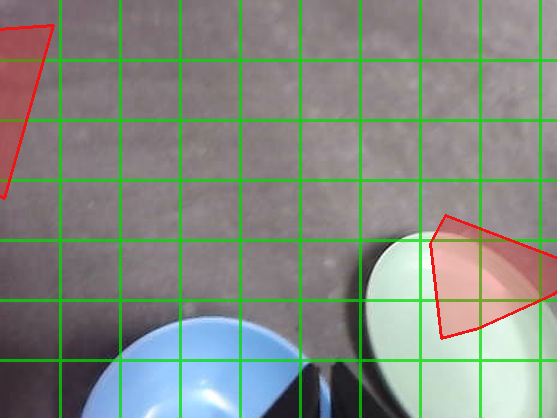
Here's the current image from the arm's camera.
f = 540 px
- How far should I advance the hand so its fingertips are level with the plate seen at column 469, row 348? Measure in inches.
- 11.4 in.
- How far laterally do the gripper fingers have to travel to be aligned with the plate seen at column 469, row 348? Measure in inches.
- 4.7 in right.
